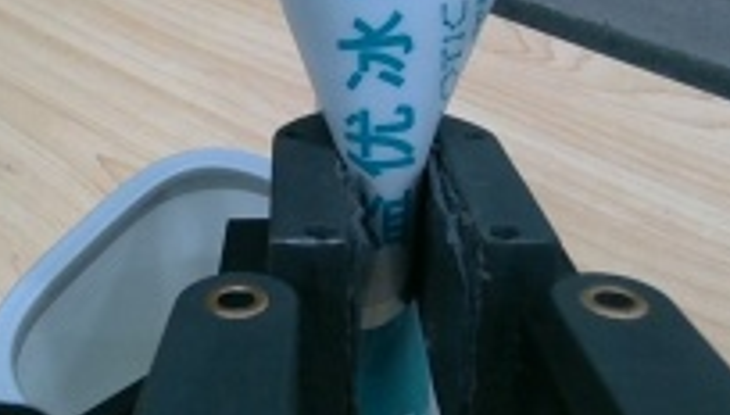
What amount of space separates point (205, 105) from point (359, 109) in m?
0.270

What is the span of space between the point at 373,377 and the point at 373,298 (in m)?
0.011

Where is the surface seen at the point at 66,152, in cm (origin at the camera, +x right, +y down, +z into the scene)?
(-12.7, -2.4, 32.3)

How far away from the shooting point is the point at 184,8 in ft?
1.274

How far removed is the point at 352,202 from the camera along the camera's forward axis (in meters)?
0.088

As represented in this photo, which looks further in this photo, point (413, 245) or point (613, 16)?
point (613, 16)

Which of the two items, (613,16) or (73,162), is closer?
(73,162)

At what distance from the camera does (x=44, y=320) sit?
0.157m

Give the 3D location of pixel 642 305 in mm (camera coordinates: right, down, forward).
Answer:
(25, 9, 73)

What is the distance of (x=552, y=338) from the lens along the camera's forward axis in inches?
2.83

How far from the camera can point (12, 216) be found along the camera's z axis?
0.982 feet

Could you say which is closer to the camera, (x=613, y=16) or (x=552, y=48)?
(x=552, y=48)

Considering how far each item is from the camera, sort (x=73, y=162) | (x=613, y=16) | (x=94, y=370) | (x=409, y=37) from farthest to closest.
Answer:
(x=613, y=16) > (x=73, y=162) > (x=94, y=370) > (x=409, y=37)

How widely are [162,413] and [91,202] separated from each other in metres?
0.267

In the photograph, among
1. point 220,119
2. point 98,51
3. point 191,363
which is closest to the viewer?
point 191,363

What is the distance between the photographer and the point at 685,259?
0.309m

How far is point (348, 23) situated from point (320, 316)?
31 mm

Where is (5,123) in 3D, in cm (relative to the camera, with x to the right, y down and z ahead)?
(-15.9, -3.7, 33.0)

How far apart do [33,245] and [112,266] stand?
138mm

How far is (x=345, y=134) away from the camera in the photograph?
3.54 inches

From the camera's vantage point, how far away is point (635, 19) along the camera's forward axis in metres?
1.392

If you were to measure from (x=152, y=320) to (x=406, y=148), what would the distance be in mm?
124

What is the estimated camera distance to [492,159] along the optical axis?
9.2cm
